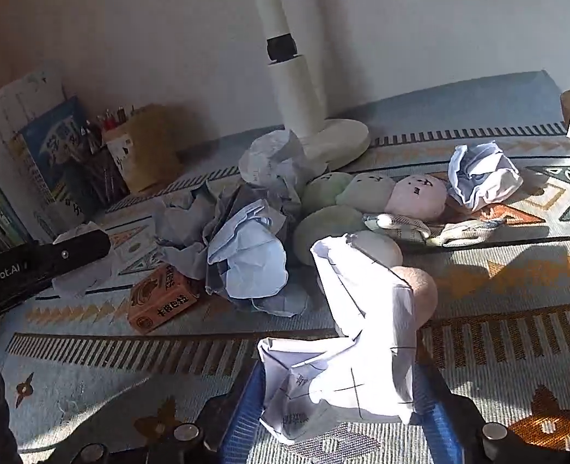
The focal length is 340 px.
- Depth check: is the surface at 403,14 in front of the surface at 275,218 from the camera's point of view? Format: JSON
- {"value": false}
- Can you tell me which is farther away, the surface at 389,101 or the surface at 495,463? Format: JSON
- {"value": "surface at 389,101"}
- how much further is the surface at 242,412 than the surface at 167,460 from the cam
Report lengths in mm. Format: JSON
- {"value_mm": 26}
- The surface at 458,140 — depth? Report lengths in mm. Format: JSON
- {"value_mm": 329}
